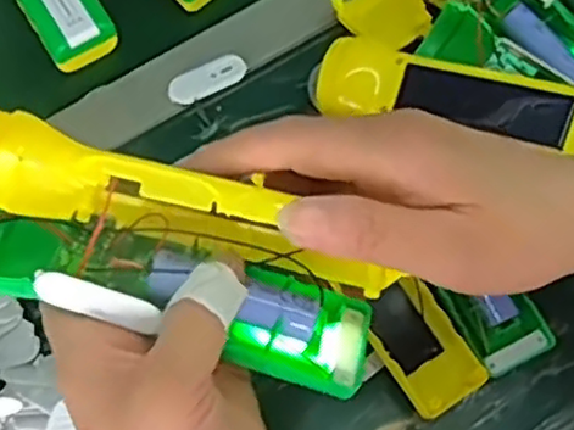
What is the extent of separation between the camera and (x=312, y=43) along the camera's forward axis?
1.625 feet

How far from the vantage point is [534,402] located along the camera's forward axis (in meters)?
0.432

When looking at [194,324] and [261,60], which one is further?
[261,60]

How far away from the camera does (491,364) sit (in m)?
0.430

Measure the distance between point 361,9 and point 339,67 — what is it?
47 millimetres

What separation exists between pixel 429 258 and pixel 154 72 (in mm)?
274

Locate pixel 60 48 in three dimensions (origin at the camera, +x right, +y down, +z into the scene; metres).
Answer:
(-0.136, -0.100, 0.474)

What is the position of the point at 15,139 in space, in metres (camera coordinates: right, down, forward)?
(-0.092, -0.026, 0.265)

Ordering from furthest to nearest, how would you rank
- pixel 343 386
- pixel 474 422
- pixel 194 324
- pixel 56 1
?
pixel 56 1 > pixel 474 422 > pixel 343 386 > pixel 194 324

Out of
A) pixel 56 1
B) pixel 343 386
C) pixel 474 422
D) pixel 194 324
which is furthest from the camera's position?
pixel 56 1

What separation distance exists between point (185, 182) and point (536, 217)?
12.0 cm

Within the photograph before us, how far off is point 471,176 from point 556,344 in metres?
0.202

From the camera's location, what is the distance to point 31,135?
0.885 feet

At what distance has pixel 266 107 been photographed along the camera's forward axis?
1.602ft

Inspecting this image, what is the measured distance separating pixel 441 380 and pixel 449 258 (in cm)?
16.4

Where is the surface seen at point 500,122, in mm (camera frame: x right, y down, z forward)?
(112, -49, 428)

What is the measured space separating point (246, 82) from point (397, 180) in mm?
234

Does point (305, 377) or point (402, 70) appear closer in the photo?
point (305, 377)

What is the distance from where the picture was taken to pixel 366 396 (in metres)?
0.473

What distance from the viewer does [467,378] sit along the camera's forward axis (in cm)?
42.1

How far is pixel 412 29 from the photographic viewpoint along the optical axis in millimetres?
494

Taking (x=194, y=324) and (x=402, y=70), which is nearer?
(x=194, y=324)

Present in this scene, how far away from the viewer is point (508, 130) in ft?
1.396
